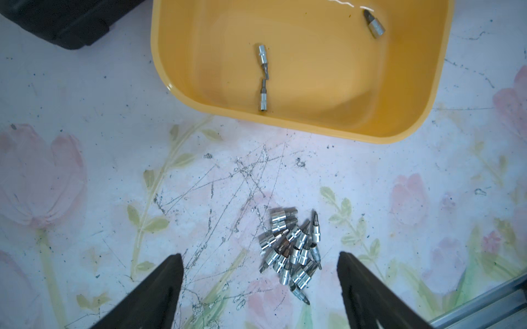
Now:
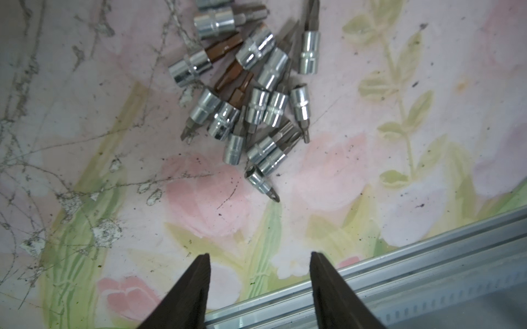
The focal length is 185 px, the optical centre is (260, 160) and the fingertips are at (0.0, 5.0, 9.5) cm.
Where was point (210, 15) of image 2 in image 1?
[277, 224]
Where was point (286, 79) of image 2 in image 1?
[307, 242]
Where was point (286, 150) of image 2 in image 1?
[311, 274]
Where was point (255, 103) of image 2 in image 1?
[294, 254]
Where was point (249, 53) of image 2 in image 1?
[291, 235]
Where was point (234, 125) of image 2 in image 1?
[285, 264]
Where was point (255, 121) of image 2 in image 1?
[294, 262]
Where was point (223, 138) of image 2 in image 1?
[280, 271]
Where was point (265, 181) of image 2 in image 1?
[301, 293]
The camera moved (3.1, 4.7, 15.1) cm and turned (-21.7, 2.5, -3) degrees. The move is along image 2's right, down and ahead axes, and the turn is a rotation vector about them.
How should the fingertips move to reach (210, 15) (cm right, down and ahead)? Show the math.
Match in image 1: (277, 224)
Lens distortion: small, but non-square pixels can throw off triangulation
Depth by eye: about 8.2 cm
Right of the camera: about -2.2 cm
Down from the camera: about -6.0 cm
From the fingertips = (right, down, depth) - fingertips = (-2.2, -6.0, 8.2) - (0.0, 5.0, 9.5) = (-2.2, -11.0, -1.3) cm
Between the fingers? no
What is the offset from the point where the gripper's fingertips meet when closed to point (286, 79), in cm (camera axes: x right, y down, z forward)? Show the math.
Match in image 1: (307, 242)
Lens distortion: small, but non-square pixels can throw off triangulation
Depth by eye: about 9.9 cm
Right of the camera: about 1.4 cm
Down from the camera: about -4.1 cm
From the fingertips = (right, down, depth) - fingertips = (1.4, -4.1, 9.9) - (0.0, 5.0, 9.5) = (1.4, -9.1, 0.4) cm
Between the fingers? no
